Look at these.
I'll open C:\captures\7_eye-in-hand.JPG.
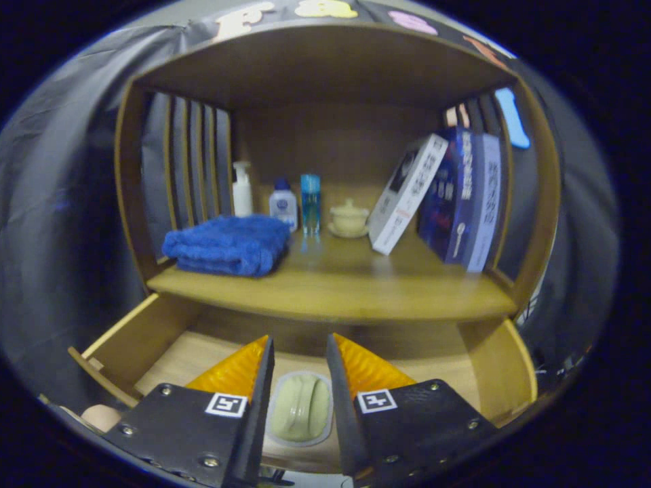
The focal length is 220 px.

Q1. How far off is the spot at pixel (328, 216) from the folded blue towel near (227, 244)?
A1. Approx. 30.7 centimeters

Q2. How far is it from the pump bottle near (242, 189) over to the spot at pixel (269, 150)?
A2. Approx. 14.4 centimeters

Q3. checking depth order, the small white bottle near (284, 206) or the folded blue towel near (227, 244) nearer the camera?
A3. The folded blue towel

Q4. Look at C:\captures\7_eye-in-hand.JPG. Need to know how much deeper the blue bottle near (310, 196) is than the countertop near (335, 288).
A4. Approx. 16.3 centimeters

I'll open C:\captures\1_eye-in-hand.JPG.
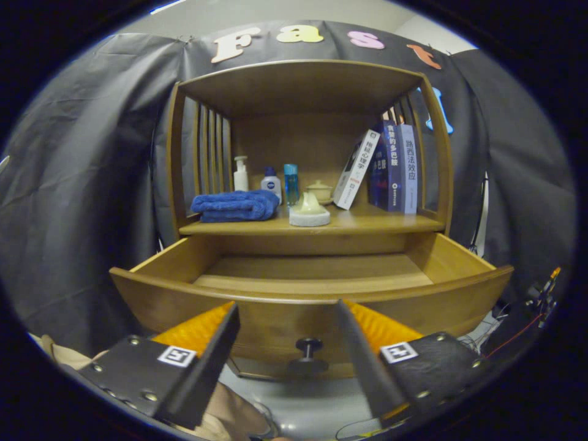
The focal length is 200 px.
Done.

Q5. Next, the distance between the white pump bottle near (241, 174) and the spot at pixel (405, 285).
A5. Approx. 55.1 centimeters

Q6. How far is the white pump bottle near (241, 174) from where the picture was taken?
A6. Approx. 58.6 centimeters

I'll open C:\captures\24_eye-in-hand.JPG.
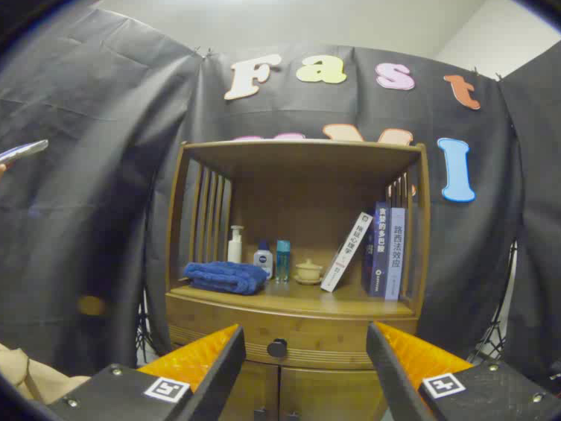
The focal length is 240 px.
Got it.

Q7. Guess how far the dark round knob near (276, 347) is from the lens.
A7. Approx. 37.6 centimeters

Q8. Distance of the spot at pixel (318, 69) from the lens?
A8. Approx. 99.1 centimeters

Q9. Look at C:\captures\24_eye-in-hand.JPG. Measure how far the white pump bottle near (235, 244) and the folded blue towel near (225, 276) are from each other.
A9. Approx. 23.6 centimeters

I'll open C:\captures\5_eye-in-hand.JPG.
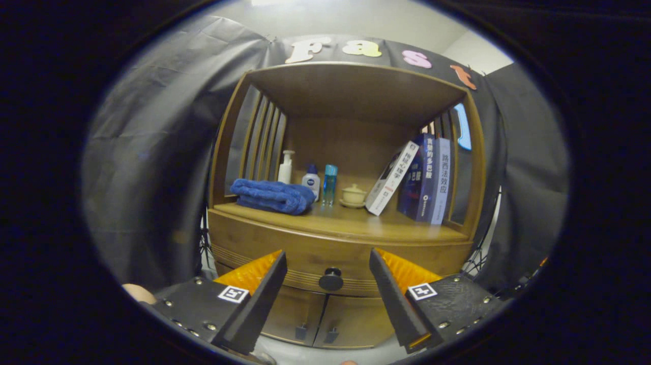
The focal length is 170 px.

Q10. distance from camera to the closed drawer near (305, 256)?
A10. Approx. 25.3 centimeters

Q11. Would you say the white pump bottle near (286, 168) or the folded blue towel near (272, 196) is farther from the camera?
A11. The white pump bottle

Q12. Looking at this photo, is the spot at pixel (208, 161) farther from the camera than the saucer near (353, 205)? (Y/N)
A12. Y

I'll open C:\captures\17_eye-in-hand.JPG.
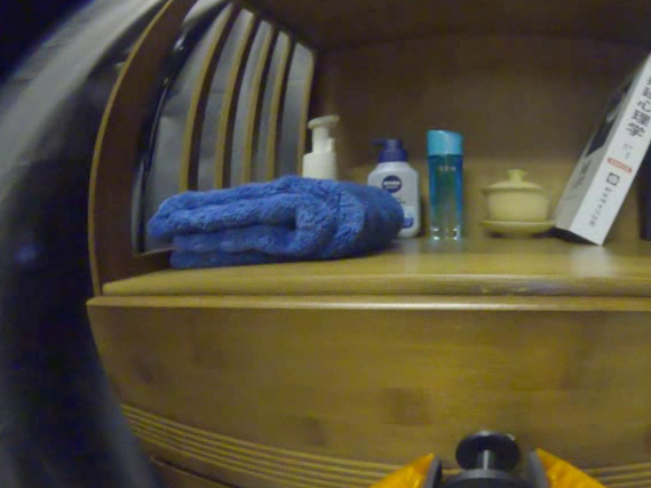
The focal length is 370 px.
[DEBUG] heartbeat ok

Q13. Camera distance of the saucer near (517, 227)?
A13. Approx. 33.7 centimeters

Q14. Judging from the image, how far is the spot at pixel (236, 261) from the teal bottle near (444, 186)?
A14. Approx. 24.8 centimeters

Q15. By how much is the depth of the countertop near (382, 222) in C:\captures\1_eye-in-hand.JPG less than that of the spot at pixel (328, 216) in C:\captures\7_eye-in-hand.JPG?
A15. 18.1 centimeters

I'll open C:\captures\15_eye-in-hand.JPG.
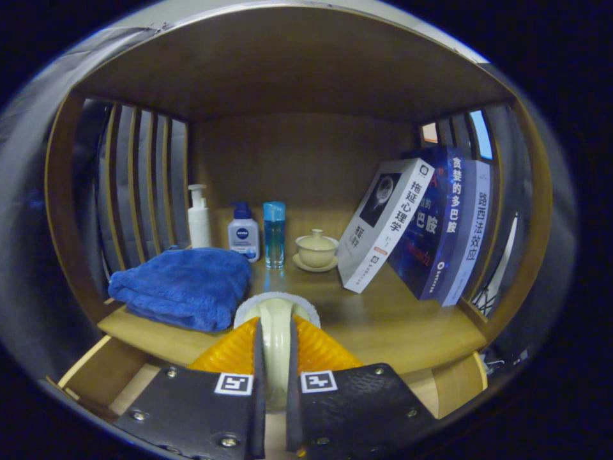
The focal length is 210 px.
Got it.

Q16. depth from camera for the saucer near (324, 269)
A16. Approx. 36.6 centimeters

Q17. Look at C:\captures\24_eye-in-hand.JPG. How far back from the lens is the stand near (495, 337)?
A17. Approx. 69.4 centimeters

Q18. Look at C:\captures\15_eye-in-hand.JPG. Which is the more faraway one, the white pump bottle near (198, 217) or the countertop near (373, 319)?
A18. The white pump bottle

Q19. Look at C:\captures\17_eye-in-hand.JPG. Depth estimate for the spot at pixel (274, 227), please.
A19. Approx. 24.2 centimeters

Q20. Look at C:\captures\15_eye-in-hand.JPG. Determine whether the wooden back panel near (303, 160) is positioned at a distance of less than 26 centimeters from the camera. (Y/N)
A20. N

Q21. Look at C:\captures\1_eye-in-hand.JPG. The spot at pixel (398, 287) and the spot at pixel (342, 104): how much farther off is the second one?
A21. Approx. 19.3 centimeters

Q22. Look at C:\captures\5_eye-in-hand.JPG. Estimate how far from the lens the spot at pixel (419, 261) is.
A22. Approx. 23.6 centimeters

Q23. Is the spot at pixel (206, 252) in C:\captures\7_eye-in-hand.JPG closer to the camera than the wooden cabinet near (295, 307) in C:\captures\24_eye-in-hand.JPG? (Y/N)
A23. Y

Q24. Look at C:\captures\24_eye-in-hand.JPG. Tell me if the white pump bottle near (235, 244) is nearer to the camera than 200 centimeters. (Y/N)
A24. Y

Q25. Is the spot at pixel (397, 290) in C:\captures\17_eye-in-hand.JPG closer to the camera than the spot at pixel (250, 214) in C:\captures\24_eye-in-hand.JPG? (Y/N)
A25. Y

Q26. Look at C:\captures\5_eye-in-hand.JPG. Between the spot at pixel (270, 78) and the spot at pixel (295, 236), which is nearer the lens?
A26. The spot at pixel (295, 236)

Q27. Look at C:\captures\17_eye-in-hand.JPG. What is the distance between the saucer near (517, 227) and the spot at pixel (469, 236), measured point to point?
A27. Approx. 9.5 centimeters

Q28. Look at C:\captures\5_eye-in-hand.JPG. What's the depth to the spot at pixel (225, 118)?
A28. Approx. 27.3 centimeters

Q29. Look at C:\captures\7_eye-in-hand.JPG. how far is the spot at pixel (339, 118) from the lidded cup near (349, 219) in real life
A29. Approx. 28.7 centimeters

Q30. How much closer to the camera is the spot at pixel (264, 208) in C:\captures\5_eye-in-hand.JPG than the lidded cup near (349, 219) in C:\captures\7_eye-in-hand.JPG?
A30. 8.8 centimeters

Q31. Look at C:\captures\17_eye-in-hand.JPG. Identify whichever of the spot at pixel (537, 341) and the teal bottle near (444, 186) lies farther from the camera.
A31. The teal bottle near (444, 186)

